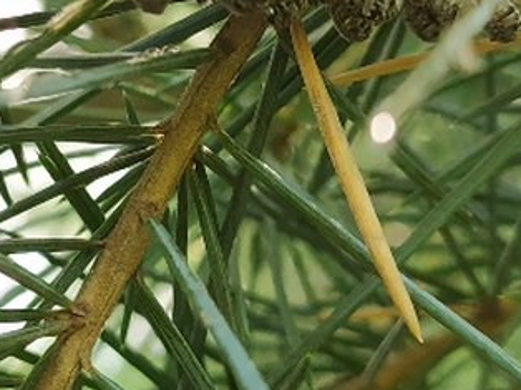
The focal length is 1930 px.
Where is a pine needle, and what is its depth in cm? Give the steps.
Position in the image: (352, 180)
Endpoints: (291, 25), (415, 339)
Span in the image = sqrt((415 - 291)^2 + (339 - 25)^2) = 338 px
Physical span: about 2.4 cm
Distance = focal length * physical span / span in the image = 1930 * 2.4 / 338 = 13.7 cm
